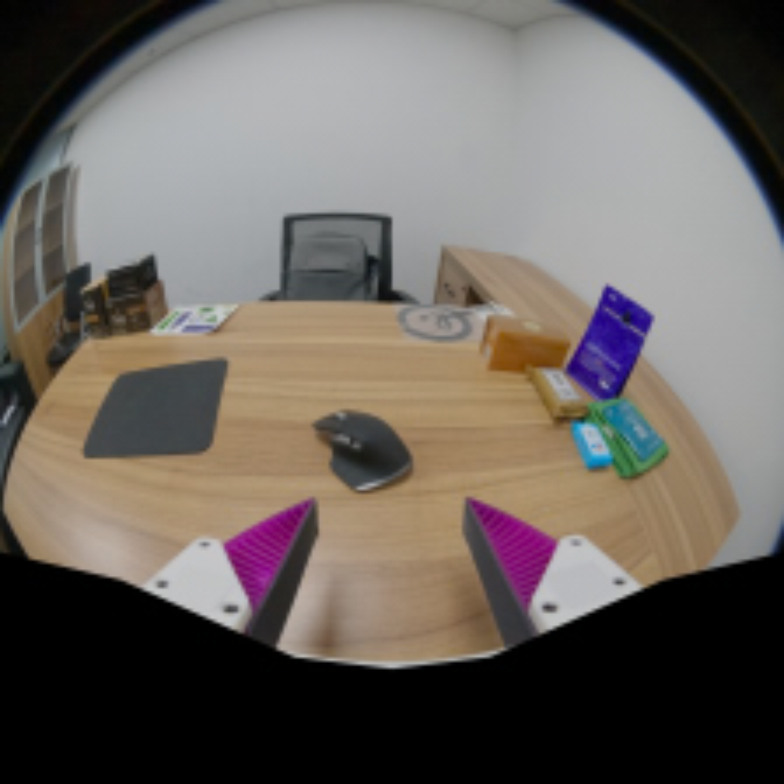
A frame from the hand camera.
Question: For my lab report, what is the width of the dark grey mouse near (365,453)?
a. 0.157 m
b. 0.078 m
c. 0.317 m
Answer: b

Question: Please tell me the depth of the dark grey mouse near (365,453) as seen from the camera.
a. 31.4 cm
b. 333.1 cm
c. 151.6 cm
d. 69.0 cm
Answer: a

